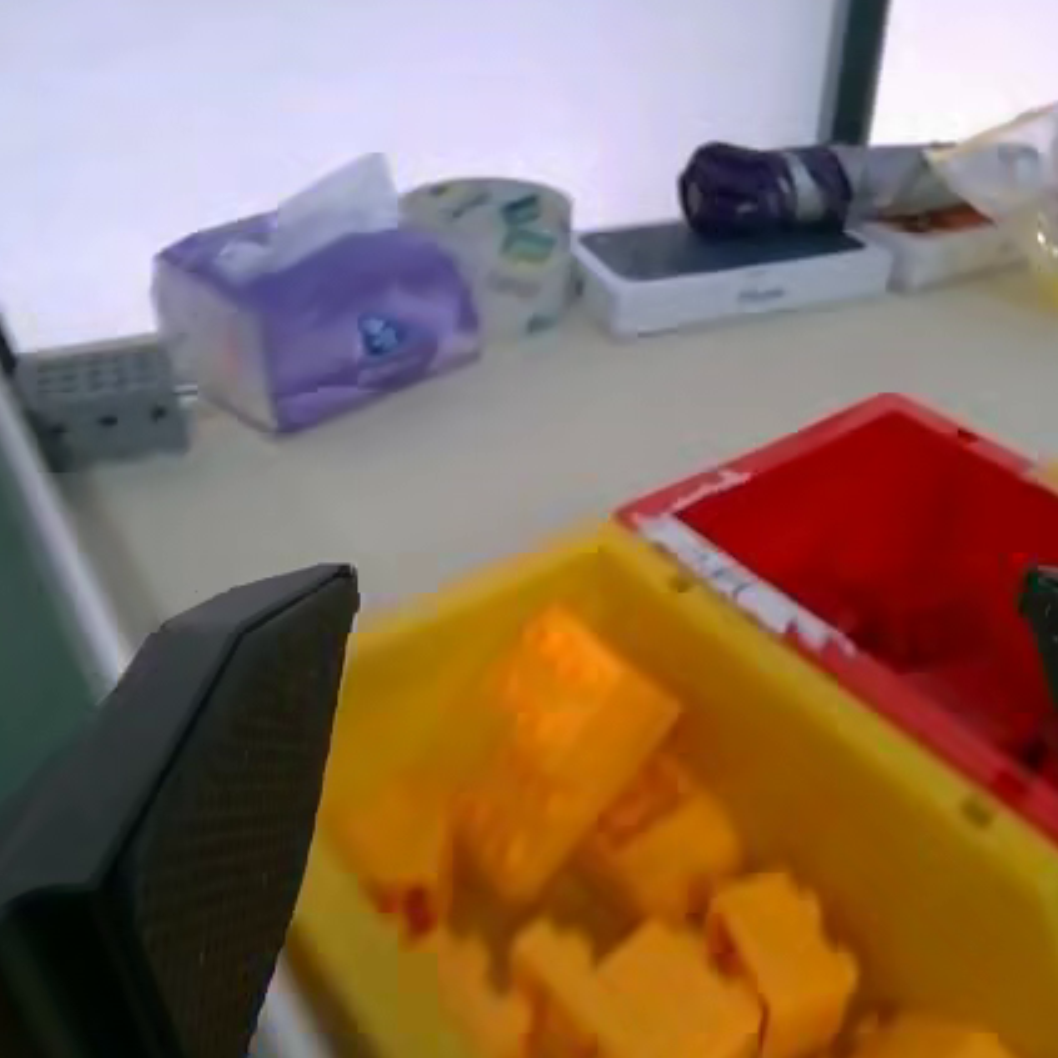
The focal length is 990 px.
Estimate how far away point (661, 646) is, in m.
0.248
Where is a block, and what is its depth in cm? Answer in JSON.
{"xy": [766, 936], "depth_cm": 21.4}
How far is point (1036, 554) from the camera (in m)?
0.293
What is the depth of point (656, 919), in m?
0.233
